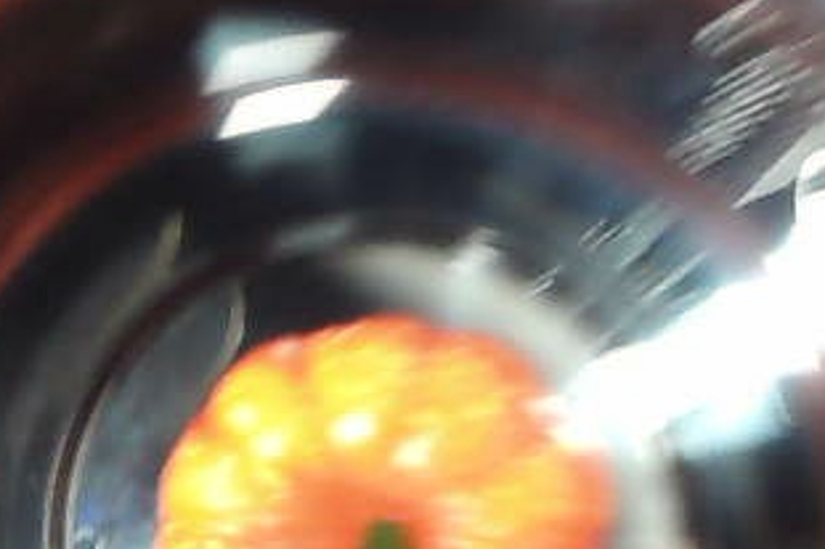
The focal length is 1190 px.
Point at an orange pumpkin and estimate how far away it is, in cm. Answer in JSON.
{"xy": [383, 542], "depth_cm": 18.6}
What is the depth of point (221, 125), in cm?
24.2
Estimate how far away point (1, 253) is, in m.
0.243
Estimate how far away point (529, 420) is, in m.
0.190
